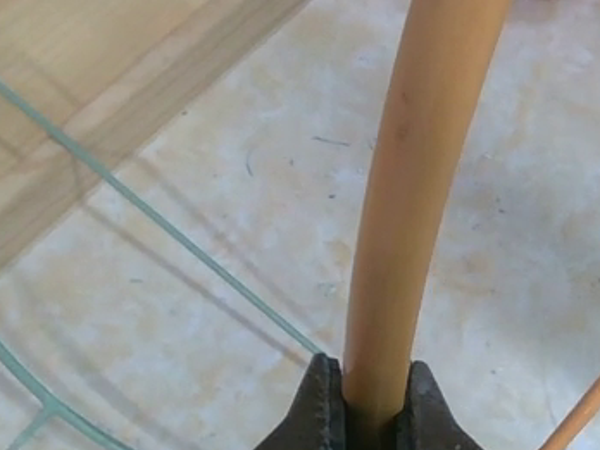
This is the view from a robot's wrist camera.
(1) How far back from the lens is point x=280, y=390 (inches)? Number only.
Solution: 17.3
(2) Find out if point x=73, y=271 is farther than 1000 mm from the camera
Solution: No
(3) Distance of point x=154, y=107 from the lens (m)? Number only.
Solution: 0.482
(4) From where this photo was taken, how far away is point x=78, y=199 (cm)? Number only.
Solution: 48.3
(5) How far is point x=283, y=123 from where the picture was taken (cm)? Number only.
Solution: 50.3
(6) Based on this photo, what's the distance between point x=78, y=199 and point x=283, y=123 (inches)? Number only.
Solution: 5.5
